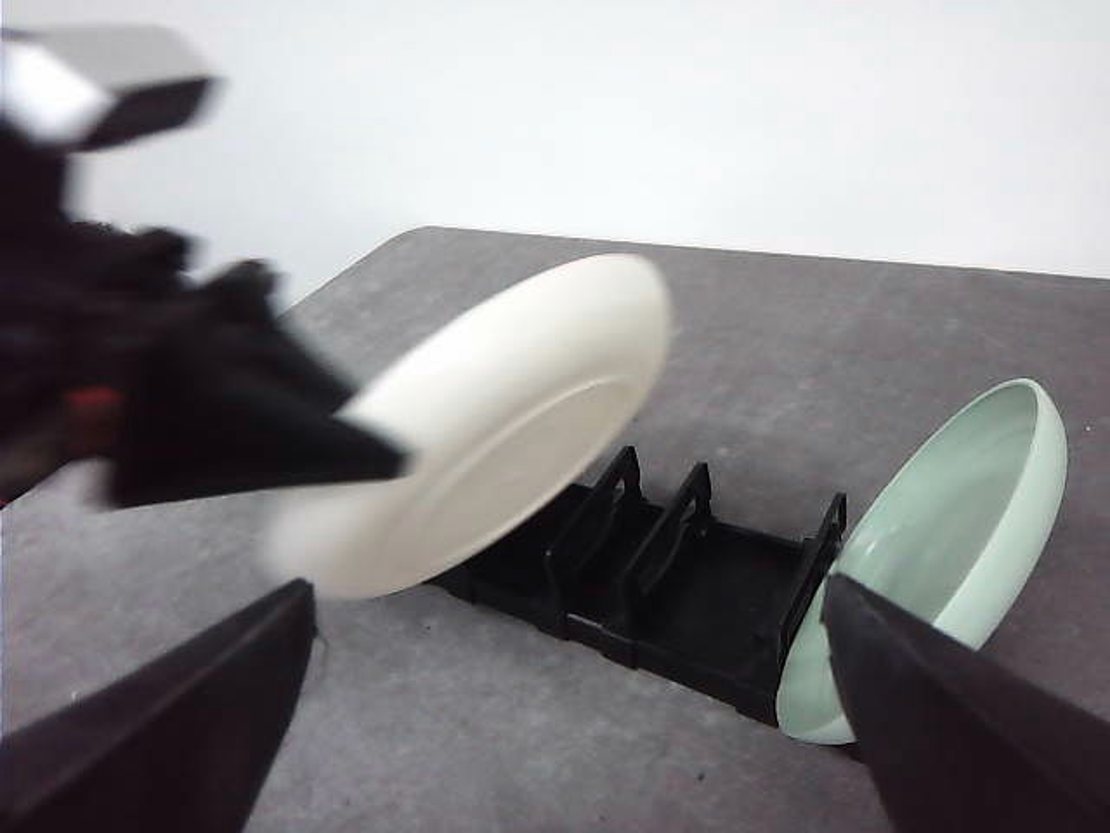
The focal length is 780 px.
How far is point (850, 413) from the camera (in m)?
0.604
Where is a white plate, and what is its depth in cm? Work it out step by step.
Pixel: (507, 403)
Endpoints: (278, 577), (665, 286)
Size in pixels = √((665 - 278)² + (577 - 286)²) = 484 px
Real size ≈ 19.6 cm
Depth = focal length × real size / size in pixels = 780 × 19.6 / 484 = 31.6 cm
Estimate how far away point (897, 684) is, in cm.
10.0
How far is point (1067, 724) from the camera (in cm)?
8.0
